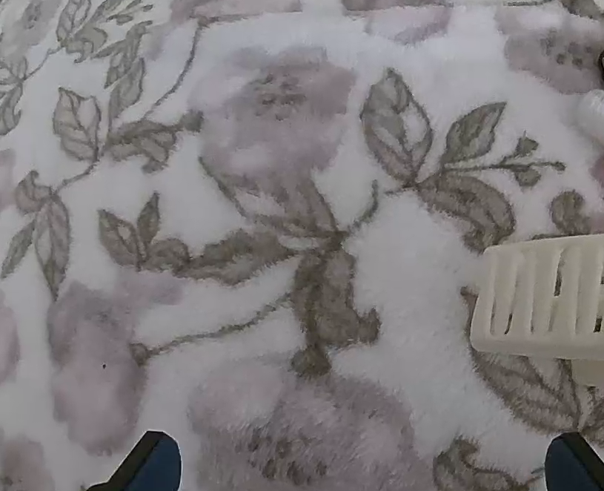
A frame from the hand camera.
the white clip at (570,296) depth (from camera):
9.4 cm
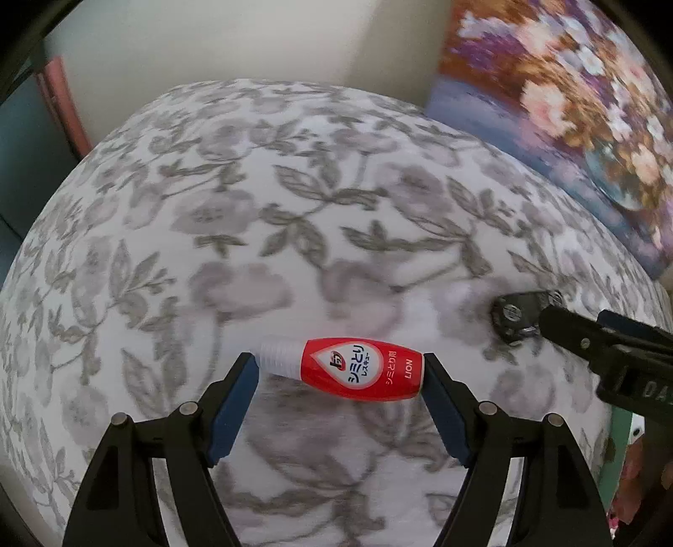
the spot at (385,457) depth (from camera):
11.8 cm
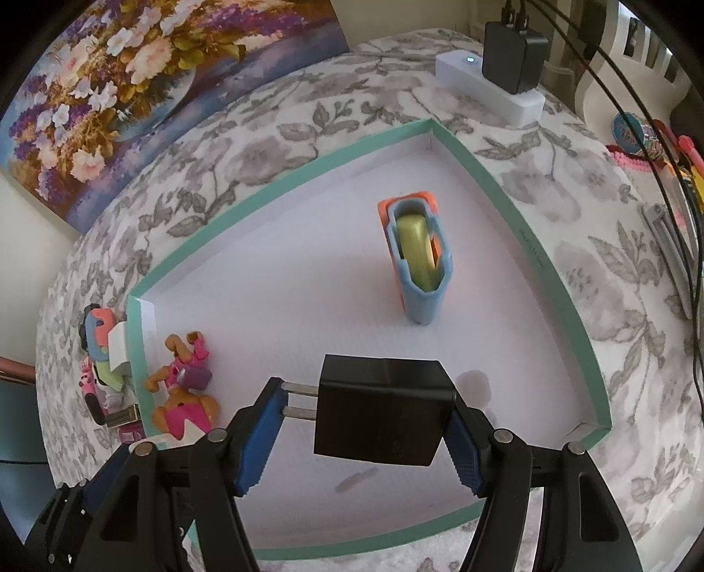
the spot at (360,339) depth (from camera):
15.7 cm
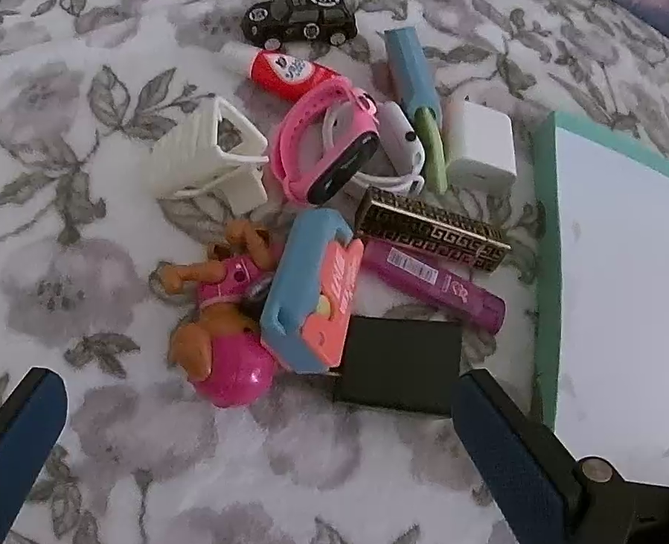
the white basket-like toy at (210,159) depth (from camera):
17.7 cm
